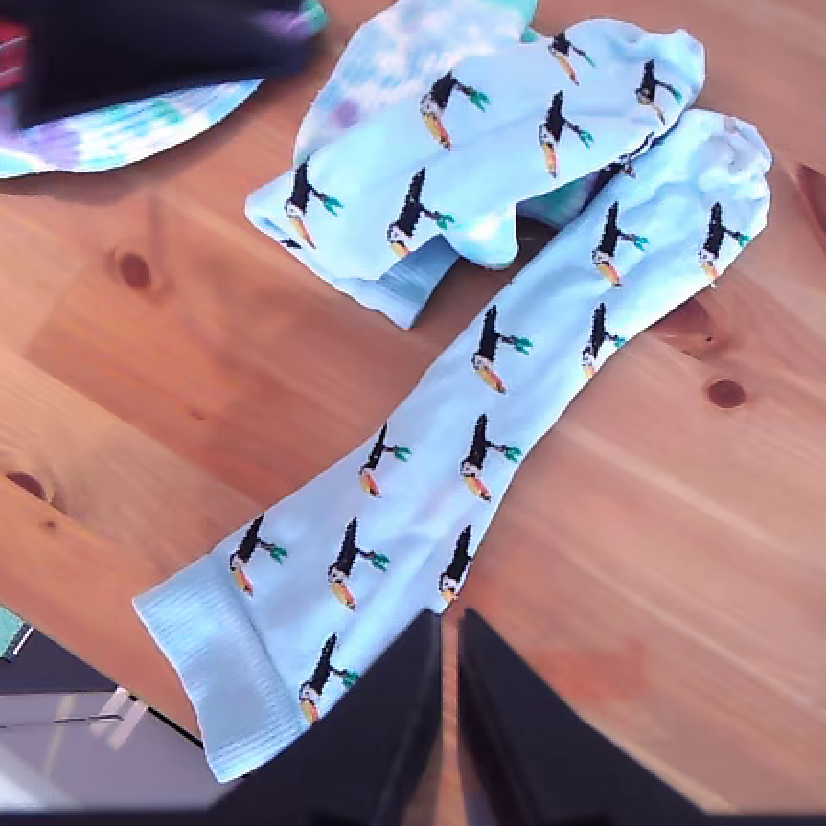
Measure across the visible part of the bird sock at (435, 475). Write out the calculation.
Real size ≈ 29.2 cm
Edges: (188, 694), (766, 182)
Size in pixels = √((766 - 188)² + (694 - 182)²) = 772 px
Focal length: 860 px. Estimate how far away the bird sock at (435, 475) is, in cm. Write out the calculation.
Depth = focal length · real size / size in pixels = 860 · 29.2 / 772 = 32.5 cm
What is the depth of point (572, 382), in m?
0.33
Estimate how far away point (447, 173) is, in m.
0.31
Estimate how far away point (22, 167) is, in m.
0.36
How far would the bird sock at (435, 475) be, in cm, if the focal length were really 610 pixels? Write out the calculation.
Depth = focal length · real size / size in pixels = 610 · 29.2 / 772 = 23.1 cm
